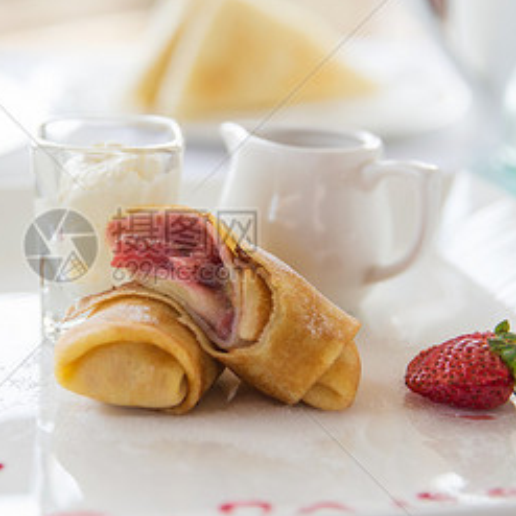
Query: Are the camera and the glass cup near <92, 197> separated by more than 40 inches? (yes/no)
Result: No
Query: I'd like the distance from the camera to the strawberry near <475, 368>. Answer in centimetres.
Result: 57.9 centimetres
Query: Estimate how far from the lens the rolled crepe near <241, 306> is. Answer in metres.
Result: 0.598 metres
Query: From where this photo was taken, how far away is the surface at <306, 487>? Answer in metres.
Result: 0.541 metres
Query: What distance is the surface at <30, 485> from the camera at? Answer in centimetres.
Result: 53.6 centimetres
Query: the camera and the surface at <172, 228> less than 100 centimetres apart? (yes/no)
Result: Yes
